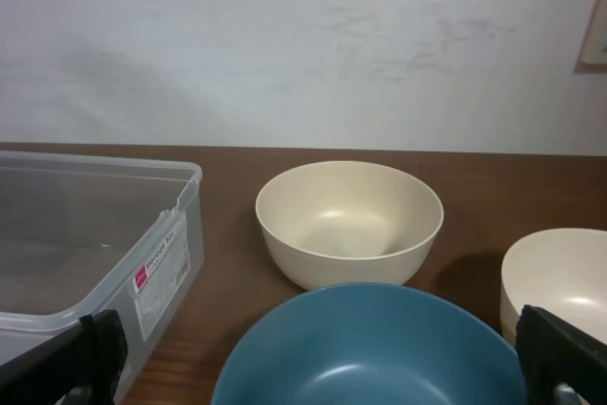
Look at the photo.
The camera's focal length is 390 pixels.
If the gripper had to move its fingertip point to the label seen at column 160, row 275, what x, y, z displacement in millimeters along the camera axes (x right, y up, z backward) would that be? [-109, -28, -184]
